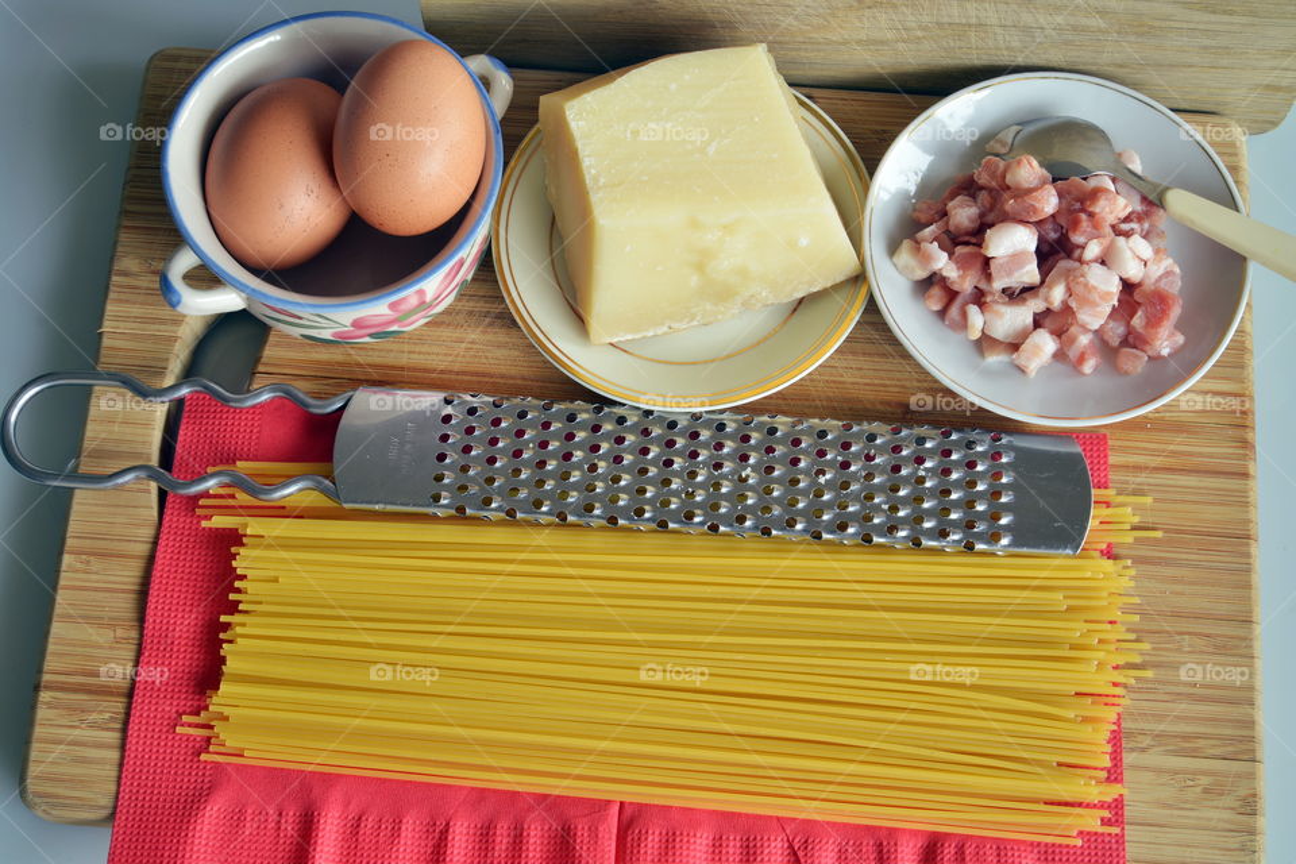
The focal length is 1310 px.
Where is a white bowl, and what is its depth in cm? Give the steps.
Pixel: (961, 153)
Endpoints: (891, 145), (1221, 353)
Apparent size = sqrt((1221 - 891)^2 + (353 - 145)^2) = 390 px
Real size ≈ 11.8 cm
Distance from the camera = focal length * real size / apparent size = 1310 * 11.8 / 390 = 39.6 cm
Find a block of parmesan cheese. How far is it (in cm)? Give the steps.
Pixel: (686, 193)
Endpoints: (540, 126), (856, 272)
Apparent size = sqrt((856 - 540)^2 + (272 - 126)^2) = 348 px
Real size ≈ 10.0 cm
Distance from the camera = focal length * real size / apparent size = 1310 * 10.0 / 348 = 37.6 cm
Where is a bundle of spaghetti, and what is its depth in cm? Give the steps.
Pixel: (681, 666)
Endpoints: (228, 632), (1119, 699)
Apparent size = sqrt((1119 - 228)^2 + (699 - 632)^2) = 894 px
Real size ≈ 25.9 cm
Distance from the camera = focal length * real size / apparent size = 1310 * 25.9 / 894 = 38.0 cm
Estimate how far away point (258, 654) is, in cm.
38.4
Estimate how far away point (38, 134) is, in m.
0.48
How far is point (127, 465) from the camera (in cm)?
40.1
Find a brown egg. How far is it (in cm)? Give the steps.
Pixel: (409, 138)
Endpoints: (398, 234), (421, 39)
Apparent size = sqrt((421 - 398)^2 + (234 - 39)^2) = 196 px
Real size ≈ 5.2 cm
Distance from the camera = focal length * real size / apparent size = 1310 * 5.2 / 196 = 34.8 cm
